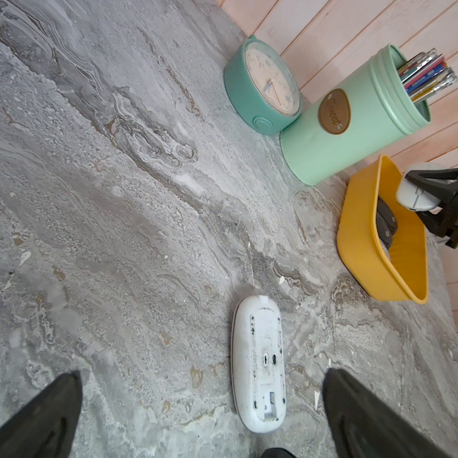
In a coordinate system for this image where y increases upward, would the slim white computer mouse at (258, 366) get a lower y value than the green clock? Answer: yes
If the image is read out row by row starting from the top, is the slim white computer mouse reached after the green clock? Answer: yes
